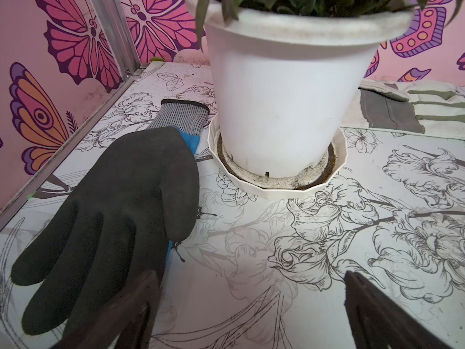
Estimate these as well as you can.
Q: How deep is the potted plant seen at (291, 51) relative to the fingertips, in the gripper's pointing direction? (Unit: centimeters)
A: 6.8 centimeters
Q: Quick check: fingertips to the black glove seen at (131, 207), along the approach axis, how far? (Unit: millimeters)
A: 69 millimeters
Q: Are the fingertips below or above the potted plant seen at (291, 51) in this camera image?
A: Below
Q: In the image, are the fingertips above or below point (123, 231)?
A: Below
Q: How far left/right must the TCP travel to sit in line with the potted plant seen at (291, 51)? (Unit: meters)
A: Right by 0.023 meters
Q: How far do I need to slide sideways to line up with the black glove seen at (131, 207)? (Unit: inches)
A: Left by 3.9 inches
